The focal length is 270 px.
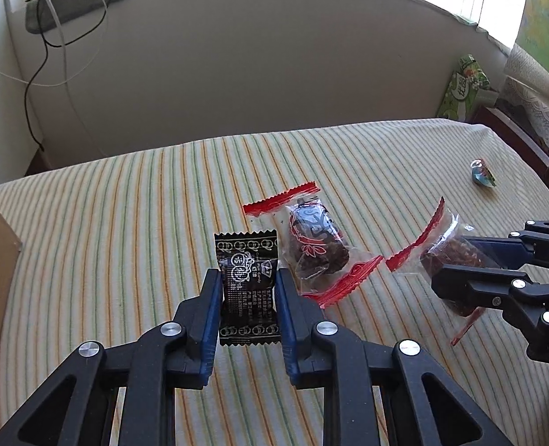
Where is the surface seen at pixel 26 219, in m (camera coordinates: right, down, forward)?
(-0.209, 0.001, 0.161)

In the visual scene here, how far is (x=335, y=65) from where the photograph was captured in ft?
1.80

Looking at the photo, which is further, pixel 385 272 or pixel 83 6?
pixel 83 6

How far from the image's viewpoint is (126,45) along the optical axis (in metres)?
0.37

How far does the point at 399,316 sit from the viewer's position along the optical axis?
0.15 m

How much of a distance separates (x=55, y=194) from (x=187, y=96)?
1.266 feet

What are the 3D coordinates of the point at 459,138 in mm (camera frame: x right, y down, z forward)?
(256, -108, 298)

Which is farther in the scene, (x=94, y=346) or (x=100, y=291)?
(x=100, y=291)

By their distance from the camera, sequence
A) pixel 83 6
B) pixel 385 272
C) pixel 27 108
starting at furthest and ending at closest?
1. pixel 27 108
2. pixel 83 6
3. pixel 385 272

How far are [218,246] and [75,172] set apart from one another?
0.18 metres

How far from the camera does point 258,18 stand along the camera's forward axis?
41.9 centimetres

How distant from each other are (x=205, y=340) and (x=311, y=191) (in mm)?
132

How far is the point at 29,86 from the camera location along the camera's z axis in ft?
1.04

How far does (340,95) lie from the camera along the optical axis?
2.019 ft

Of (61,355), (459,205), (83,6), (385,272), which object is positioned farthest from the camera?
(83,6)

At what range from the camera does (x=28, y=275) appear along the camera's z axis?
133mm

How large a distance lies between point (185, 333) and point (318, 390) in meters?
0.09

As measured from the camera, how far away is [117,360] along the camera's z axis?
0.06 m

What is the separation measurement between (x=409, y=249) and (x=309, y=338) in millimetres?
95

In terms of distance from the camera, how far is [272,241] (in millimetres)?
123

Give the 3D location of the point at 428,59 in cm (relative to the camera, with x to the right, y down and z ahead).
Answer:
(46.8, -46.5, 60.5)

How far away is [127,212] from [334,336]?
6.57 inches

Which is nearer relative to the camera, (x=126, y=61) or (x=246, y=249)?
(x=246, y=249)
